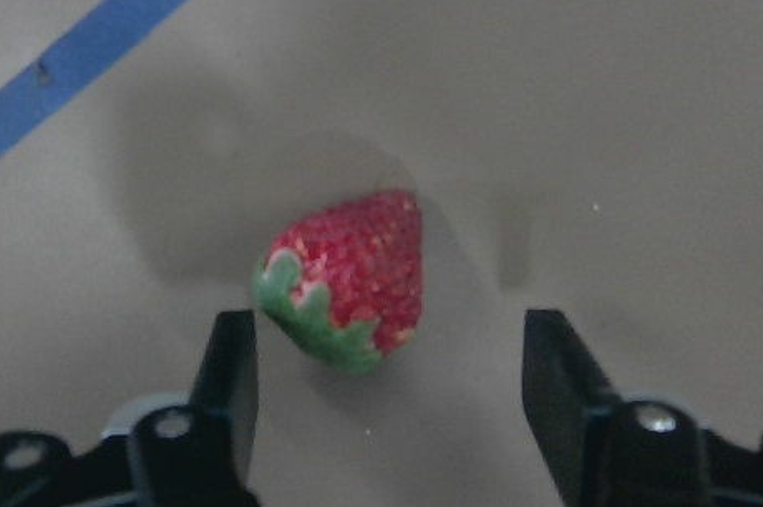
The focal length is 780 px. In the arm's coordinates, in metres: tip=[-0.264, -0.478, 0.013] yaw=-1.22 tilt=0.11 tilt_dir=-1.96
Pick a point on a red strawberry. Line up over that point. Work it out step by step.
Red strawberry: at (340, 277)
Going straight down, the gripper lands at: (384, 320)
Gap right in the image ≈ -0.012 m
Gap up in the image ≈ 0.023 m
Image right, in the arm's axes = (cos(yaw), sin(yaw)) = (cos(-1.22), sin(-1.22)) = (0.344, -0.939)
Image up, in the arm's axes = (-sin(yaw), cos(yaw)) = (0.939, 0.344)
Move = gap right * image right + gap up * image up = -0.012 * (0.344, -0.939) + 0.023 * (0.939, 0.344) = (0.017, 0.019) m
Target = tip + move = (-0.264, -0.478) + (0.017, 0.019) = (-0.247, -0.459) m
Distance to move = sqrt(0.017^2 + 0.019^2) = 0.025 m
Lined up to begin with (within 0.02 m)? 0.025 >= 0.02, so no
